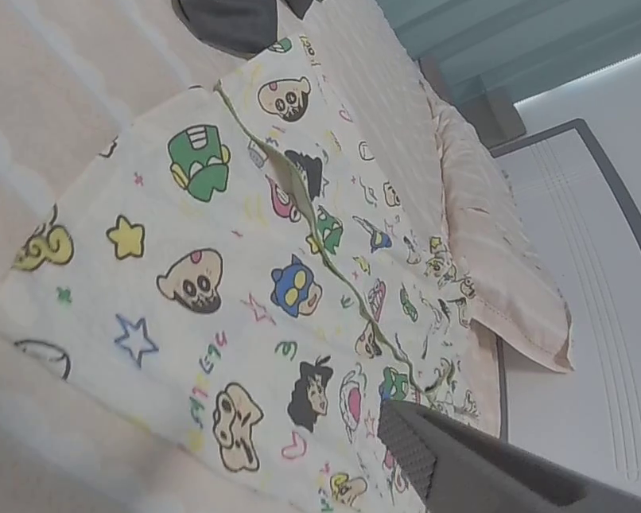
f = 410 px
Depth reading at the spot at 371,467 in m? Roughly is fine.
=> 0.35 m
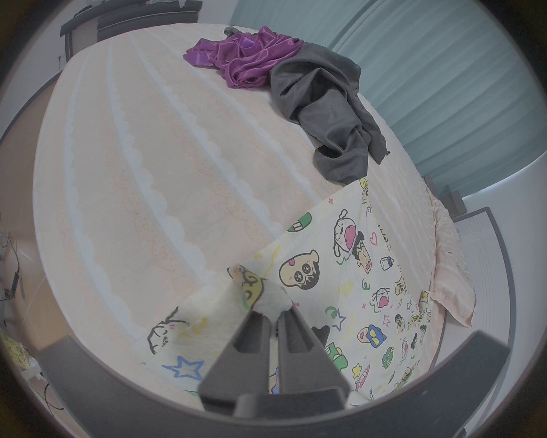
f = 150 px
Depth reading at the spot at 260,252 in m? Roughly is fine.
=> 0.13 m
